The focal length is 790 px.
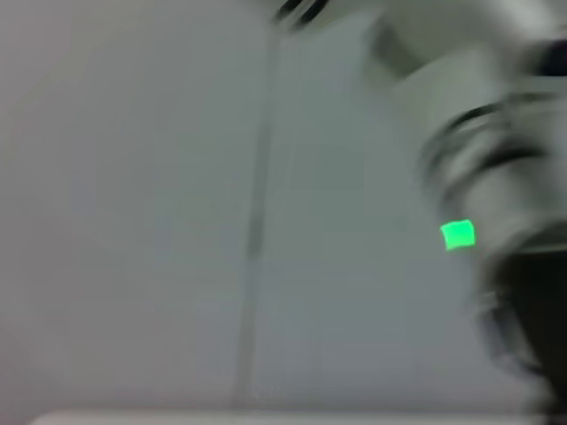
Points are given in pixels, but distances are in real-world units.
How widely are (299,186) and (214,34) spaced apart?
162mm

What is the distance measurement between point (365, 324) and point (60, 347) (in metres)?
0.29

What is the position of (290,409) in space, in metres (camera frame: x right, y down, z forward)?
(0.007, 0.192, 0.775)

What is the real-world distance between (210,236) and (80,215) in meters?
0.12

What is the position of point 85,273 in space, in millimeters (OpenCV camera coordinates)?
(-183, 57, 753)

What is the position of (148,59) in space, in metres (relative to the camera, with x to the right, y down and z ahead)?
(-0.122, -0.140, 0.731)

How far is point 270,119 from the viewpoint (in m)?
0.75

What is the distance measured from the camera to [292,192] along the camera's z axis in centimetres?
76.3

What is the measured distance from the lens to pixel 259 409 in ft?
2.53

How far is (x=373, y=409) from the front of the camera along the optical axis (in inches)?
31.23

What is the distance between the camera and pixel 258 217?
2.501 feet

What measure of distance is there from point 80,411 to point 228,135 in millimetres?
285

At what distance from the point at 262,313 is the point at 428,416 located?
192 millimetres

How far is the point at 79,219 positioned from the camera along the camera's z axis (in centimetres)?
74.6

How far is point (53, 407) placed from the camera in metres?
0.76

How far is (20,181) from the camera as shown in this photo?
0.74 m

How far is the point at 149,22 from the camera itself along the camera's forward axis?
726 mm

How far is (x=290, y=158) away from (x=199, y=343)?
0.20 meters
